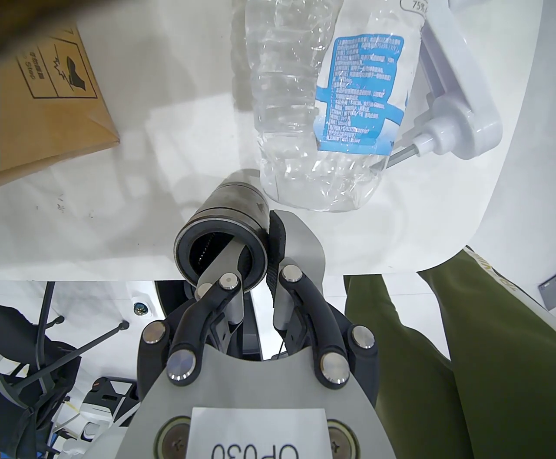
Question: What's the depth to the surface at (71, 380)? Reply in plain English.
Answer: The camera is separated from the surface at (71, 380) by 38.6 inches.

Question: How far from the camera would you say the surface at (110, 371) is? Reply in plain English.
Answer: In this image, the depth of the surface at (110, 371) is roughly 65.4 inches.

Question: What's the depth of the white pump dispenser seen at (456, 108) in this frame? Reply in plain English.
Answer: The distance between the lens and the white pump dispenser seen at (456, 108) is 3.9 inches.

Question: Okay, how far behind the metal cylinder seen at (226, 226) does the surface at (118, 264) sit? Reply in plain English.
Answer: Subtracting the depth of the metal cylinder seen at (226, 226) from that of the surface at (118, 264) gives 4.5 inches.

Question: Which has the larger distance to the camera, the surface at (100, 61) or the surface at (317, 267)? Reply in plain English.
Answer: Of the pair the surface at (100, 61) and the surface at (317, 267), the one farther out is the surface at (100, 61).

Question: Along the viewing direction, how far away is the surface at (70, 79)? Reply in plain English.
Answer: The photo places the surface at (70, 79) at a depth of 4.5 inches.

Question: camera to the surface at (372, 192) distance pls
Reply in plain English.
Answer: The distance from the camera to the surface at (372, 192) is 4.0 inches.

